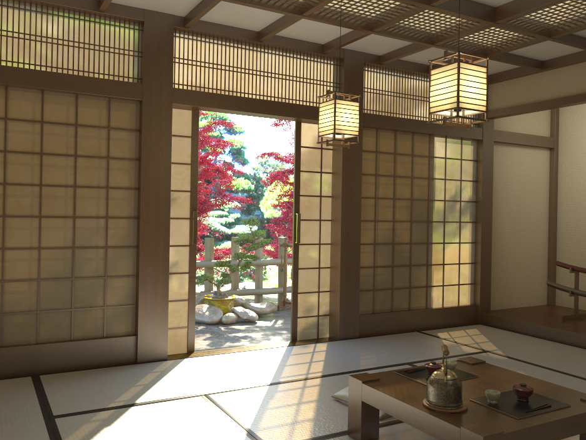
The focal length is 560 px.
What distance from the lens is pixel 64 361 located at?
447 centimetres

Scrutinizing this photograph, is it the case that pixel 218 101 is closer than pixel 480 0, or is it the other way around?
pixel 480 0

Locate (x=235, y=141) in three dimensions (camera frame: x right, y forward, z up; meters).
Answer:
(-1.24, 11.90, 1.69)

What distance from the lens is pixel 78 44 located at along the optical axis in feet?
14.8

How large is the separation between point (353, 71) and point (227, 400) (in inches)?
140

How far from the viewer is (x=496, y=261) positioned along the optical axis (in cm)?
695

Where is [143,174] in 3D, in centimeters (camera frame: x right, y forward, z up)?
(-126, 470, 38)

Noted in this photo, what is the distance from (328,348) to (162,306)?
163 centimetres

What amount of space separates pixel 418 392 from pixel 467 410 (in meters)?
0.33

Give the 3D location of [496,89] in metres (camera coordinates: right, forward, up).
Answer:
(2.43, 6.62, 1.56)

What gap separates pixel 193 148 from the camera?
5111 millimetres

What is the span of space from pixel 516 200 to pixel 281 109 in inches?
140

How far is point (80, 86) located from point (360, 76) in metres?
2.79

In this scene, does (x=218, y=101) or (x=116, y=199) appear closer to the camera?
(x=116, y=199)

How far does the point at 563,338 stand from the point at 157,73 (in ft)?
15.7

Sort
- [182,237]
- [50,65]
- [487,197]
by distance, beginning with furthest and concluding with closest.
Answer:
[487,197]
[182,237]
[50,65]

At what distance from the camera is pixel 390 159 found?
612cm

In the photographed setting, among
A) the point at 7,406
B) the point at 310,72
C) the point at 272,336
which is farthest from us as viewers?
the point at 272,336

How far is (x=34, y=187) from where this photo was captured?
4.38m

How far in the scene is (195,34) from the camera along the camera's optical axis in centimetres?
499

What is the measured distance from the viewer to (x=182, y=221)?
5.09 m

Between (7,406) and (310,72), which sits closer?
(7,406)

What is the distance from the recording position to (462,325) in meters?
6.63
